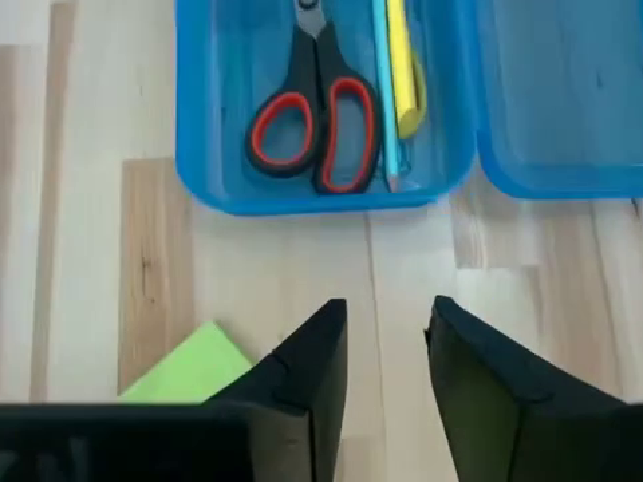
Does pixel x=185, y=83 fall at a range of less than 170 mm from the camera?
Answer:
No
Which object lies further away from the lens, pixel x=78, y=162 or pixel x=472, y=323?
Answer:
Pixel x=78, y=162
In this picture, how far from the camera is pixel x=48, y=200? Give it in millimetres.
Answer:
Roughly 240 mm
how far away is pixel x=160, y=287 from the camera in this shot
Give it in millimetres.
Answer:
Roughly 229 mm
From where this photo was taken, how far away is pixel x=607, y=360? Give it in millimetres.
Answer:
Roughly 213 mm
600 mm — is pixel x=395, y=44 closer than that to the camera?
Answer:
Yes
